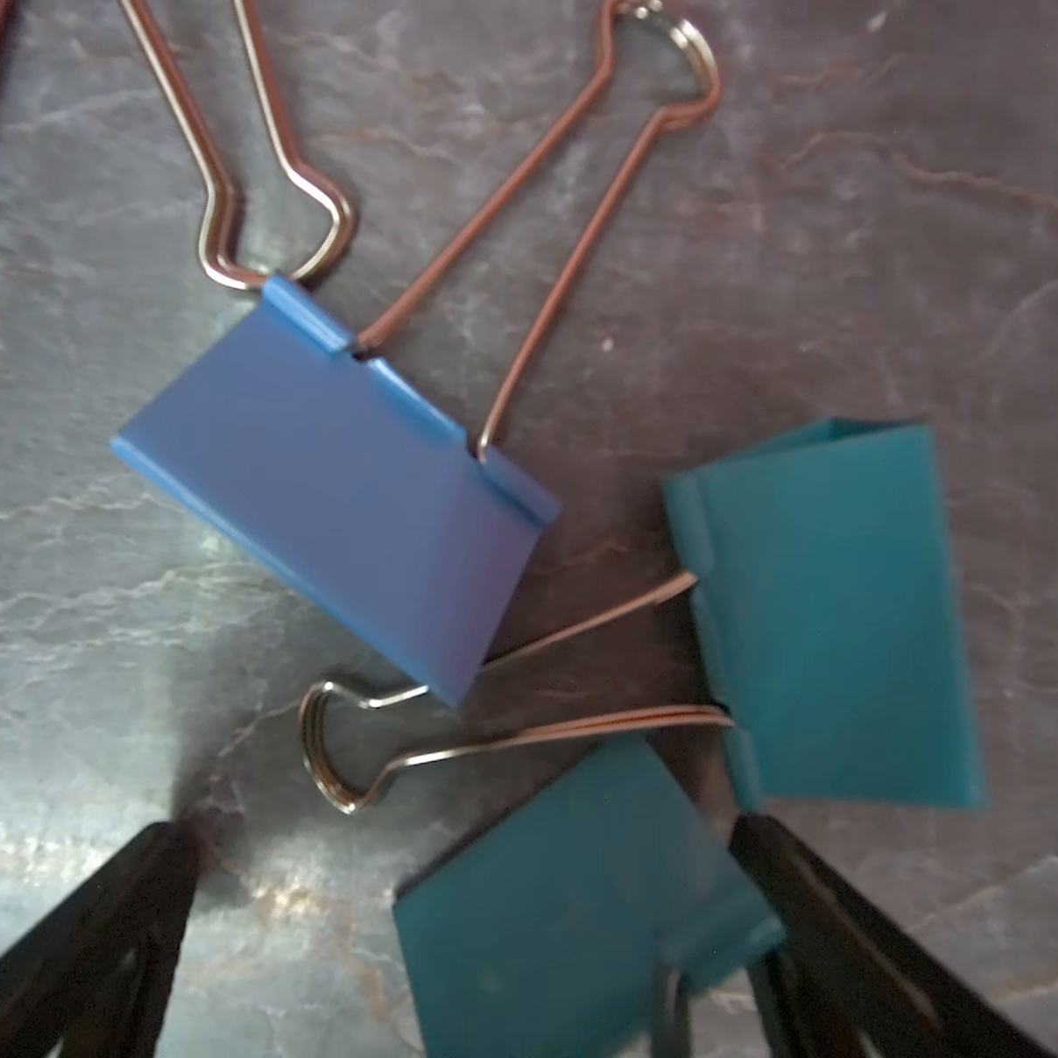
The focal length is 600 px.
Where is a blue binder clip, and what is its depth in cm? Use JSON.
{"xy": [807, 523], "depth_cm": 8.1}
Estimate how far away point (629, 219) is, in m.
0.093
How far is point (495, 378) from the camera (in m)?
0.094
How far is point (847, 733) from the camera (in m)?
0.084
